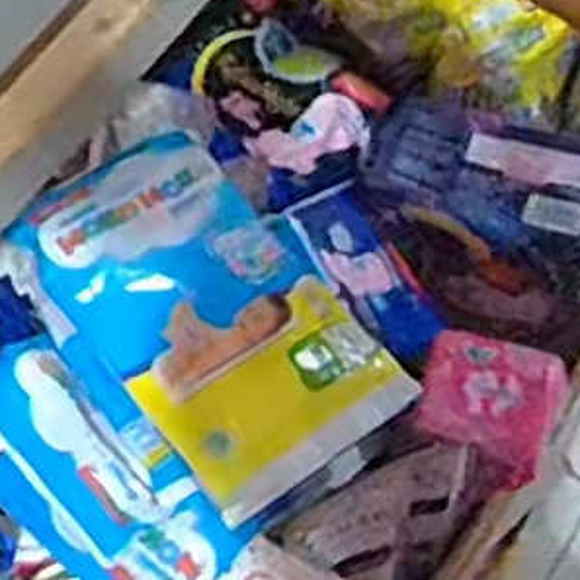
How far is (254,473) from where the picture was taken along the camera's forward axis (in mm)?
636

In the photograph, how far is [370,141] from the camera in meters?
0.78

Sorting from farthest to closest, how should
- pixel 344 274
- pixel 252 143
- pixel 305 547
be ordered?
pixel 252 143 → pixel 344 274 → pixel 305 547

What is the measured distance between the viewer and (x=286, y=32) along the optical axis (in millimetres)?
887

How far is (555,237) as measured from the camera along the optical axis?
74.8 centimetres

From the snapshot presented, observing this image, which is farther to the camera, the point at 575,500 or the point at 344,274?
the point at 575,500

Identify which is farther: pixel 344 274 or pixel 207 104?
pixel 207 104

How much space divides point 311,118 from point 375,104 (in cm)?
4.9

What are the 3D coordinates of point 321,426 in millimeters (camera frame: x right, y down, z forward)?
(18, 77, 653)

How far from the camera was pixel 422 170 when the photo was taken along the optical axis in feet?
2.52

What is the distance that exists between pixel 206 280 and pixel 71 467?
0.428 feet

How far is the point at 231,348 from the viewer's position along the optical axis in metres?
0.65

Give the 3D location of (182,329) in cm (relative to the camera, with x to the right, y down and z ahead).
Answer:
(-6.0, 2.2, 65.0)

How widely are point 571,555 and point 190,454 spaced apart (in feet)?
3.43

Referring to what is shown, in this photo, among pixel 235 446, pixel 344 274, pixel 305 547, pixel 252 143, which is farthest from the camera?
pixel 252 143

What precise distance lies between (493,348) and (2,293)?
305mm

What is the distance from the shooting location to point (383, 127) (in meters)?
0.78

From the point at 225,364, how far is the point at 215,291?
45 millimetres

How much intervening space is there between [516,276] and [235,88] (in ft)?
0.83

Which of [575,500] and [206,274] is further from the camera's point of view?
[575,500]

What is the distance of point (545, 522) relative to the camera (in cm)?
154.2

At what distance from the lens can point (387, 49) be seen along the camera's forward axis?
0.87 meters

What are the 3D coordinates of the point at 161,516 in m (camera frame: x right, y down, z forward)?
(-0.071, 0.126, 0.641)
